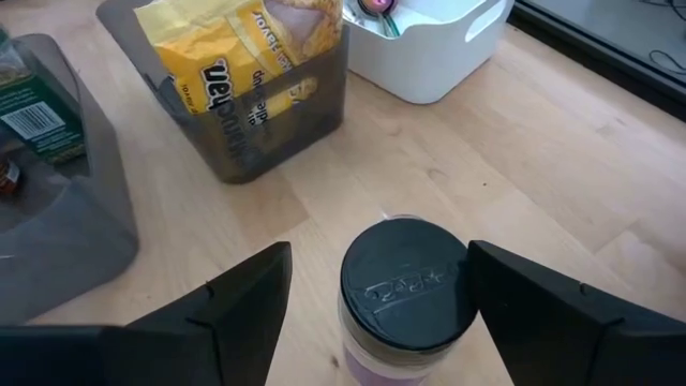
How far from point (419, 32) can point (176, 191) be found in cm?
22.1

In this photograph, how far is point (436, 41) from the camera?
0.819ft

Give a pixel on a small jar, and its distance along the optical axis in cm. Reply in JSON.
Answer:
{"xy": [405, 292], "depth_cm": 10.0}

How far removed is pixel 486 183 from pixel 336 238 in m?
0.119

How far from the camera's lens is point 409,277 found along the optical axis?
10.3 cm

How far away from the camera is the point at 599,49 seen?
314 millimetres

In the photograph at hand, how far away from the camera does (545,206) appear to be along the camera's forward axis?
24.4 centimetres

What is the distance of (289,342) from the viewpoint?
0.681 ft

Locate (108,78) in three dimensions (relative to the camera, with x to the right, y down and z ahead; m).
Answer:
(-0.246, -0.121, 0.358)

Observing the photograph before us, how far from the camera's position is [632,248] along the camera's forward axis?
0.733ft

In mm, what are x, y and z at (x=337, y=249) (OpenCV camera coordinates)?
(-5, 37, 238)

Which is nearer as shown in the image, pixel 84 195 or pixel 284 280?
pixel 284 280

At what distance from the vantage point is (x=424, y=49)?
0.847 ft

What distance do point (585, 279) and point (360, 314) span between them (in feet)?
0.624

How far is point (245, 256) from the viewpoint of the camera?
0.785 feet

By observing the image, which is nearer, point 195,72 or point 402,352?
point 402,352

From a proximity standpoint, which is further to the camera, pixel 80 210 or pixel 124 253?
pixel 124 253
